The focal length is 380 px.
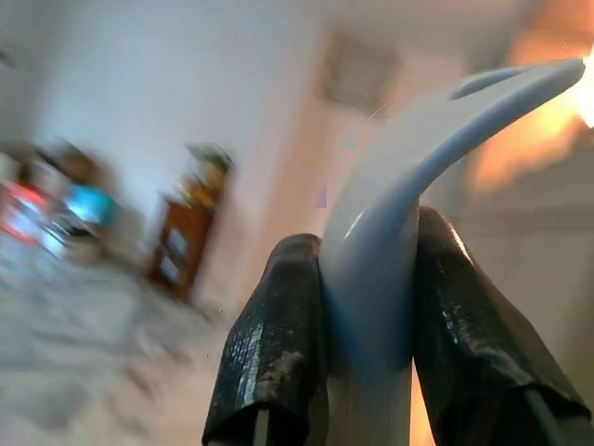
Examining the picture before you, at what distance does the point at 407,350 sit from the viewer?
7.7 centimetres

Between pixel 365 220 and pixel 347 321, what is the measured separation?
2.1 centimetres

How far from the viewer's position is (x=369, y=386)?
0.08m

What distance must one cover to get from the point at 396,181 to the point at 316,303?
2.6 centimetres

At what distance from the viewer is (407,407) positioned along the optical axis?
0.09m

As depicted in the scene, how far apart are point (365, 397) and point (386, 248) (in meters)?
0.04

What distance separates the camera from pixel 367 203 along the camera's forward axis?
6.7cm

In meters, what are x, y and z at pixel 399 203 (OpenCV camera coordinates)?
(0.017, -0.003, 0.064)

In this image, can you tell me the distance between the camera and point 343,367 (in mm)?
78

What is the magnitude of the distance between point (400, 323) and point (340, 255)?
19 mm

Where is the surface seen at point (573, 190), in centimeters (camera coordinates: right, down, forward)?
(64.9, -6.7, 88.7)

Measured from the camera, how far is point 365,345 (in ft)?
0.24

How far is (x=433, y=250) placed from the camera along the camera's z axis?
0.07m

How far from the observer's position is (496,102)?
0.202 ft

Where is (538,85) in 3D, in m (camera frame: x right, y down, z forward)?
(0.039, -0.021, 0.061)

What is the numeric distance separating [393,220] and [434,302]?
0.02 metres

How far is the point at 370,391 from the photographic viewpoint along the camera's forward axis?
8.0 cm
